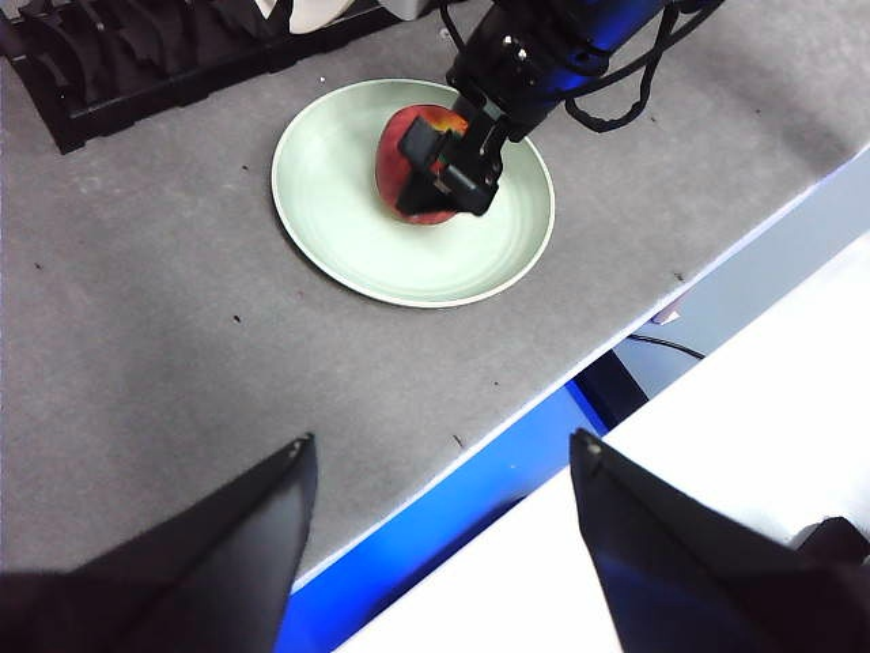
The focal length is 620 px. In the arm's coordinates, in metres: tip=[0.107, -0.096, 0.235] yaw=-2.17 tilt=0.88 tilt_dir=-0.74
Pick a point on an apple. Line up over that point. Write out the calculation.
Apple: pixel (392, 162)
Going straight down, the gripper lands at: (375, 587)
Error right in the image ≈ -0.005 m (measured parallel to the ground, though from here the point appears right of the landing spot)
Error up in the image ≈ 0.250 m
Image right, in the arm's axes = (cos(yaw), sin(yaw)) = (cos(-2.17), sin(-2.17)) = (-0.564, -0.826)
Image up, in the arm's axes = (-sin(yaw), cos(yaw)) = (0.826, -0.564)
Move = error right · image right + error up · image up = -0.005 · (-0.564, -0.826) + 0.250 · (0.826, -0.564) = (0.209, -0.137) m
Target = tip + move = (0.107, -0.096) + (0.209, -0.137) = (0.316, -0.233) m
Distance to move = √(0.209² + (-0.137)²) = 0.250 m
Lined up to begin with (within 0.02 m)? 0.250 ≥ 0.02, so no
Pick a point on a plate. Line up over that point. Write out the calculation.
Plate: pixel (341, 231)
Going straight down, the gripper lands at: (375, 587)
Error right in the image ≈ -0.035 m
Error up in the image ≈ 0.227 m
Image right, in the arm's axes = (cos(yaw), sin(yaw)) = (cos(-2.17), sin(-2.17)) = (-0.564, -0.826)
Image up, in the arm's axes = (-sin(yaw), cos(yaw)) = (0.826, -0.564)
Move = error right · image right + error up · image up = -0.035 · (-0.564, -0.826) + 0.227 · (0.826, -0.564) = (0.207, -0.099) m
Target = tip + move = (0.107, -0.096) + (0.207, -0.099) = (0.314, -0.195) m
Distance to move = √(0.207² + (-0.099)²) = 0.229 m
Lined up to begin with (within 0.02 m)? 0.229 ≥ 0.02, so no
